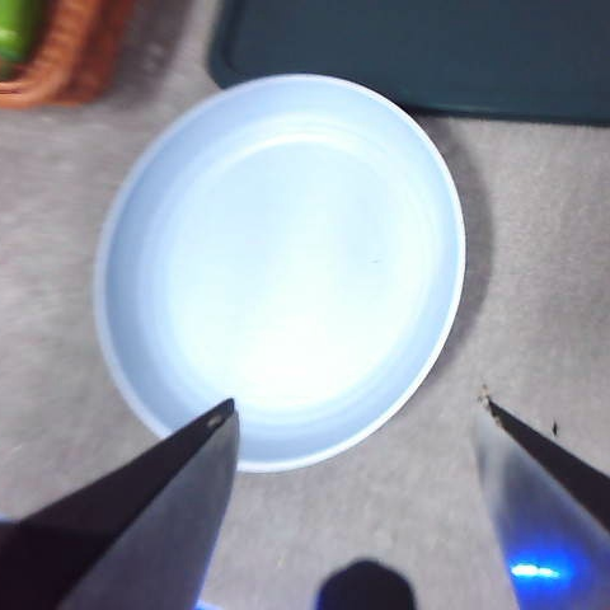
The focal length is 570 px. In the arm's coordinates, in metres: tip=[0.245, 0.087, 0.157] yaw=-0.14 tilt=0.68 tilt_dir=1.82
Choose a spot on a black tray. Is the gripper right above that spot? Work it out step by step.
Black tray: pixel (599, 62)
Where the gripper would land: (445, 432)
Gap right in the image ≈ 0.081 m
Gap up in the image ≈ 0.173 m
Image right, in the arm's axes = (cos(yaw), sin(yaw)) = (cos(-0.14), sin(-0.14)) = (0.990, -0.140)
Image up, in the arm's axes = (-sin(yaw), cos(yaw)) = (0.140, 0.990)
Move = gap right × image right + gap up × image up = 0.081 × (0.990, -0.140) + 0.173 × (0.140, 0.990) = (0.104, 0.160) m
Goal = tip + move = (0.245, 0.087) + (0.104, 0.160) = (0.349, 0.247) m
Length of the move = √(0.104² + 0.160²) = 0.191 m
Lined up (within 0.02 m)? 0.191 ≥ 0.02, so no
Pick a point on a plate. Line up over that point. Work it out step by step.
Plate: pixel (280, 263)
Where the gripper would land: (445, 432)
Gap right in the image ≈ -0.086 m
Gap up in the image ≈ 0.090 m
Image right, in the arm's axes = (cos(yaw), sin(yaw)) = (cos(-0.14), sin(-0.14)) = (0.990, -0.140)
Image up, in the arm's axes = (-sin(yaw), cos(yaw)) = (0.140, 0.990)
Move = gap right × image right + gap up × image up = -0.086 × (0.990, -0.140) + 0.090 × (0.140, 0.990) = (-0.073, 0.101) m
Goal = tip + move = (0.245, 0.087) + (-0.073, 0.101) = (0.172, 0.188) m
Length of the move = √((-0.073)² + 0.101²) = 0.125 m
Lined up before moving (within 0.02 m)? 0.125 ≥ 0.02, so no
